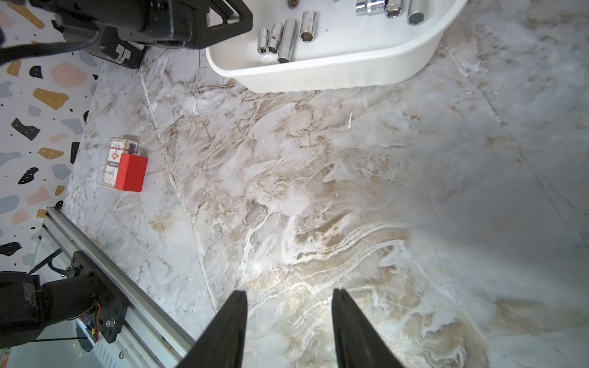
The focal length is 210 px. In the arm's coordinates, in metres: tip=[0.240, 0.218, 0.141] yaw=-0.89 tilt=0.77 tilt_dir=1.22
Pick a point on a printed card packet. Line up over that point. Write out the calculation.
Printed card packet: pixel (113, 165)
Spot straight below the gripper: (348, 258)
Offset right in the picture ≈ -0.419 m
Offset up in the picture ≈ 0.129 m
Picture right, in the arm's axes = (cos(yaw), sin(yaw)) = (cos(-0.89), sin(-0.89)) = (0.629, -0.777)
Picture up, in the arm's axes = (-sin(yaw), cos(yaw)) = (0.777, 0.629)
Move = offset right × picture right + offset up × picture up = -0.419 × (0.629, -0.777) + 0.129 × (0.777, 0.629) = (-0.163, 0.407) m
Target = tip + move = (0.240, 0.218) + (-0.163, 0.407) = (0.077, 0.625) m
Length of the move = √((-0.163)² + 0.407²) = 0.438 m
Lined up already (within 0.02 m)? 0.438 ≥ 0.02, so no
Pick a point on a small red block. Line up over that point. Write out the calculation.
Small red block: pixel (130, 172)
Spot straight below the gripper: (348, 258)
Offset right in the picture ≈ -0.356 m
Offset up in the picture ≈ 0.110 m
Picture right, in the arm's axes = (cos(yaw), sin(yaw)) = (cos(-0.89), sin(-0.89)) = (0.629, -0.777)
Picture up, in the arm's axes = (-sin(yaw), cos(yaw)) = (0.777, 0.629)
Move = offset right × picture right + offset up × picture up = -0.356 × (0.629, -0.777) + 0.110 × (0.777, 0.629) = (-0.138, 0.346) m
Target = tip + move = (0.240, 0.218) + (-0.138, 0.346) = (0.102, 0.564) m
Length of the move = √((-0.138)² + 0.346²) = 0.373 m
Lined up already (within 0.02 m)? 0.373 ≥ 0.02, so no
